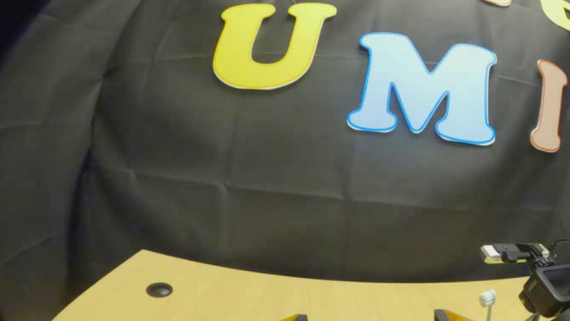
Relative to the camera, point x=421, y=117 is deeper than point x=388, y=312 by 0.236m.
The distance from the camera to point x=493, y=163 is 0.623m.
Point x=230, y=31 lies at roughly 0.810m from the camera.
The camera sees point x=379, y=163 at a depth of 0.700m.
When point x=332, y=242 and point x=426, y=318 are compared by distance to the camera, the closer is point x=426, y=318.
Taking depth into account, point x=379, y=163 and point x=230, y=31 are 0.687m apart.
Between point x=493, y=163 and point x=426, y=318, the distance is 0.551m.
